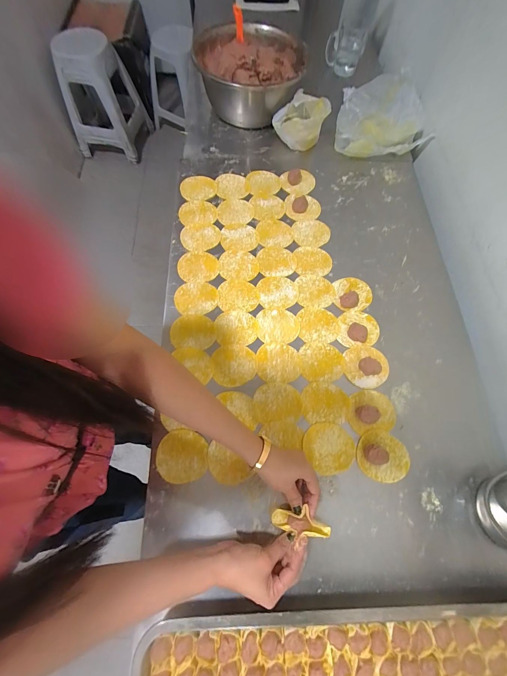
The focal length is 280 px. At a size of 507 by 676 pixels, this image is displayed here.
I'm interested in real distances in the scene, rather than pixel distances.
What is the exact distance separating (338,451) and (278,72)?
3.097ft

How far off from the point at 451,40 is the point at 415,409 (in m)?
0.835

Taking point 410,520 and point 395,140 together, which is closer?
point 410,520

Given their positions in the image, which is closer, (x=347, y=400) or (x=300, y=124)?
(x=347, y=400)

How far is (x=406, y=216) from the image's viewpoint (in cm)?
66.1

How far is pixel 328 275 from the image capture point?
59.0 cm

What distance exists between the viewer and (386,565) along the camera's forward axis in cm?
41.5

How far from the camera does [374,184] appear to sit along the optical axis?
0.698 m

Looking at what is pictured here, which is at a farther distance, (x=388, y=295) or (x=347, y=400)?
(x=388, y=295)

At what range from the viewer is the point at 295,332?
21.36 inches

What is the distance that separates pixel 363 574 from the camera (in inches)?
16.22

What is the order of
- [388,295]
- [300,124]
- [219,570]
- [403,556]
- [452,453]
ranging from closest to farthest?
[219,570], [403,556], [452,453], [388,295], [300,124]

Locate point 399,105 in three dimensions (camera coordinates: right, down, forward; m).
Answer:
(0.367, -0.584, 0.693)

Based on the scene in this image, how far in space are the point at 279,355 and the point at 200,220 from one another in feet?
1.222

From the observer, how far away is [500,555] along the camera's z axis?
0.427 meters

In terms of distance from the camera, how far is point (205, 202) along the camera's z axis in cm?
65.6

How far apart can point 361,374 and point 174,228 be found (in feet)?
1.683

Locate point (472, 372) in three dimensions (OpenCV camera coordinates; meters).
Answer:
(0.438, 0.069, 0.553)

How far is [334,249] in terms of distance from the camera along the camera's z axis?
63.2cm

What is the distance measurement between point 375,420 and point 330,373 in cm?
10.8

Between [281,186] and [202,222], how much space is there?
0.715ft

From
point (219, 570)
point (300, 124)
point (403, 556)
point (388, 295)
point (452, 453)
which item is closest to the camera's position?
point (219, 570)

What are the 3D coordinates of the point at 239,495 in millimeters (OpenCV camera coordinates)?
(-22, 250, 438)
